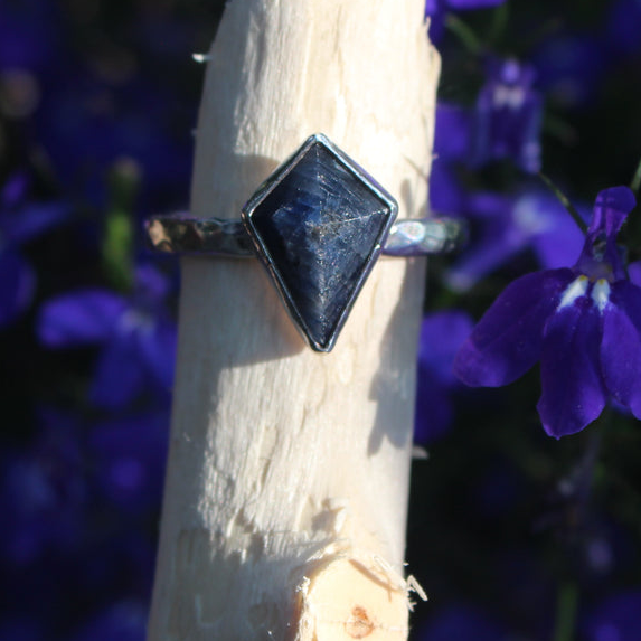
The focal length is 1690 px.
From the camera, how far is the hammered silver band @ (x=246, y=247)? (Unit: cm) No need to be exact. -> About 11 centimeters from the camera.
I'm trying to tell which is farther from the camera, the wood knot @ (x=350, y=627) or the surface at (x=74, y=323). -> It's the surface at (x=74, y=323).
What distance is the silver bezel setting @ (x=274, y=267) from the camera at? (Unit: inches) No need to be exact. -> I'd estimate 4 inches.
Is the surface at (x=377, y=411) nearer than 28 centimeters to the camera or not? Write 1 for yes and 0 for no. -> 1
